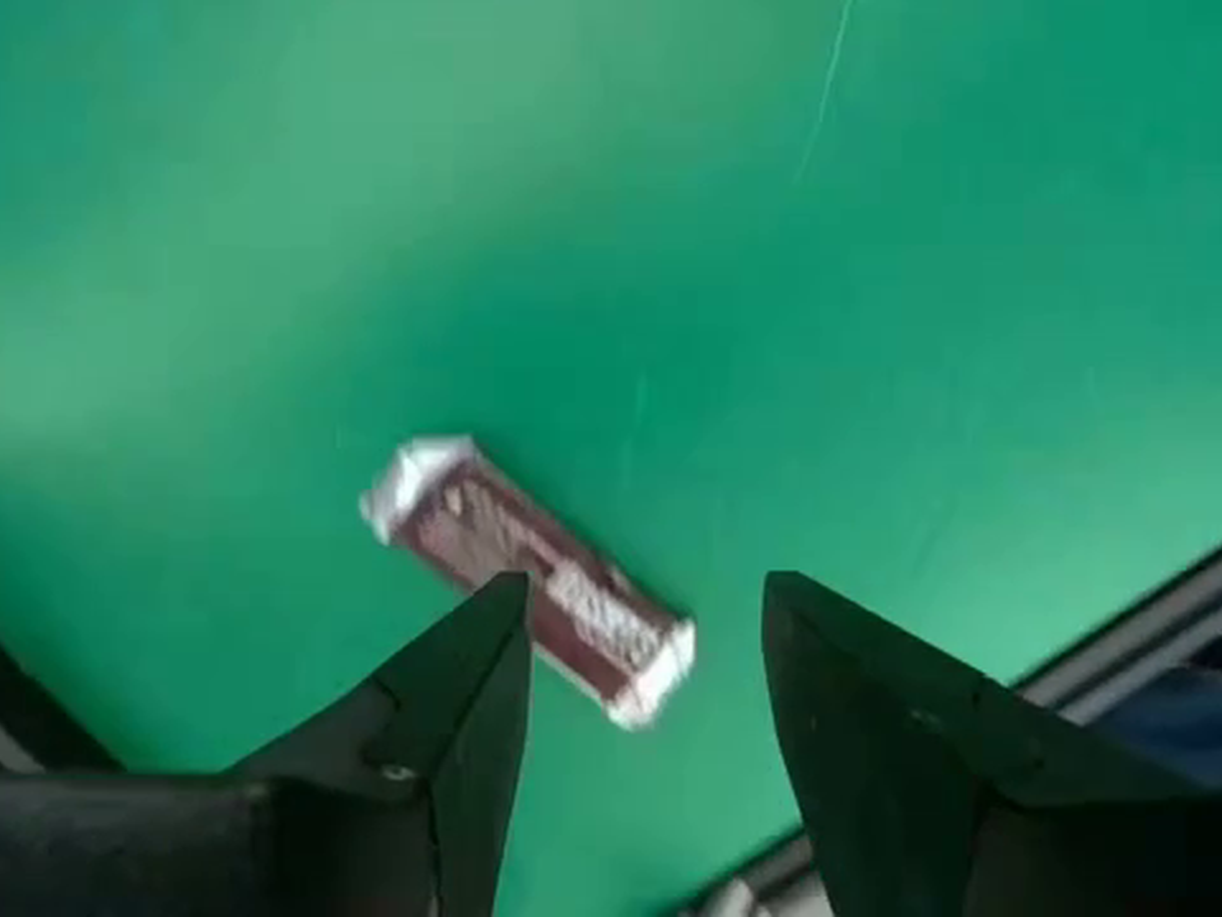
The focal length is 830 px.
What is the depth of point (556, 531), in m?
0.200
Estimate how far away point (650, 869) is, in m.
0.231
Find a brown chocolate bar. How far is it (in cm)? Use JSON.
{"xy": [446, 508], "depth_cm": 19.7}
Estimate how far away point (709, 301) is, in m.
0.193
